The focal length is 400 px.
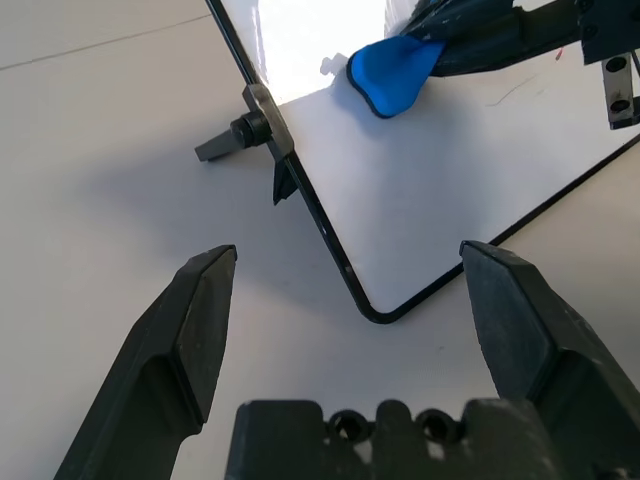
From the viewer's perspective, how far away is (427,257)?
106 millimetres

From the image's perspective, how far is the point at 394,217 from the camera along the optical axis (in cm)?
10.2

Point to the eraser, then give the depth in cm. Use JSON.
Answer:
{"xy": [391, 72], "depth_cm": 9.6}

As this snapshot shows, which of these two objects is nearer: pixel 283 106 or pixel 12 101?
pixel 283 106

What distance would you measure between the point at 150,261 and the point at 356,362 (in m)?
0.068

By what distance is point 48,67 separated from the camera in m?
0.195

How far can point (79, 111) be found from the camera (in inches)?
6.75

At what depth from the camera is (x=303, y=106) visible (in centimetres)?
9.2

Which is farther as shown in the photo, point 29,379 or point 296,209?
point 296,209

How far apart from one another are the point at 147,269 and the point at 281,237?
0.041 metres

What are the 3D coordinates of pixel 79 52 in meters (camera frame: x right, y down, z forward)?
(-0.124, -0.098, 0.200)

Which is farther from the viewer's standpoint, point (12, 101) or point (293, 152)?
point (12, 101)

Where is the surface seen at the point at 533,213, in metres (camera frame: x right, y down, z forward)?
(0.068, -0.009, 0.126)

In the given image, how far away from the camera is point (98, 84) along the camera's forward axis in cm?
18.3

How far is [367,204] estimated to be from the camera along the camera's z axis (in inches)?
3.87

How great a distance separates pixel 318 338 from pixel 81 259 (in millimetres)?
77

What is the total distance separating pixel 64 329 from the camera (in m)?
0.105

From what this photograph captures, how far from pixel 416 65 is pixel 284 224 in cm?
6.1

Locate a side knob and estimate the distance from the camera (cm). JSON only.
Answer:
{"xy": [237, 133], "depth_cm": 8.5}
